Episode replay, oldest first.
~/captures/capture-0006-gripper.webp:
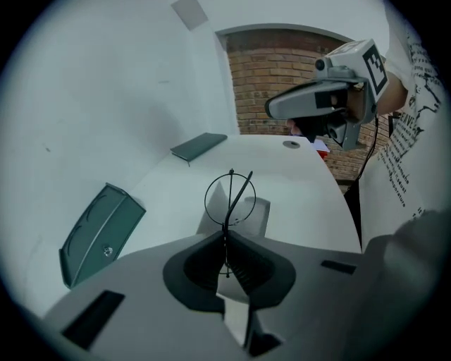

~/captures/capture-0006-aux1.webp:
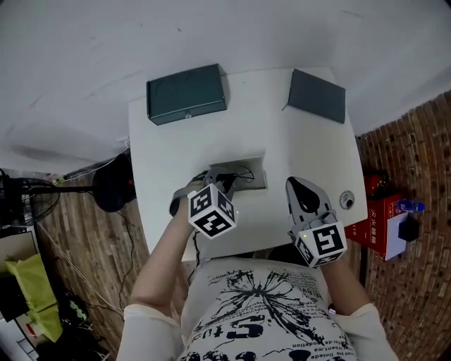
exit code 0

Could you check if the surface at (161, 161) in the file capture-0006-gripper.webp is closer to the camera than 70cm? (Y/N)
Y
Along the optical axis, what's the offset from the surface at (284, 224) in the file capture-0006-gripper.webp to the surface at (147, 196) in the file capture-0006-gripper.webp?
11.7cm
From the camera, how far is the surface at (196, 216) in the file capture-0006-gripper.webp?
20.2cm
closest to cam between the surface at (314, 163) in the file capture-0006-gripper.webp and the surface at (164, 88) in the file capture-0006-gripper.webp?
the surface at (314, 163) in the file capture-0006-gripper.webp
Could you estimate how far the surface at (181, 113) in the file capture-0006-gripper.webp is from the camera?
49.1cm
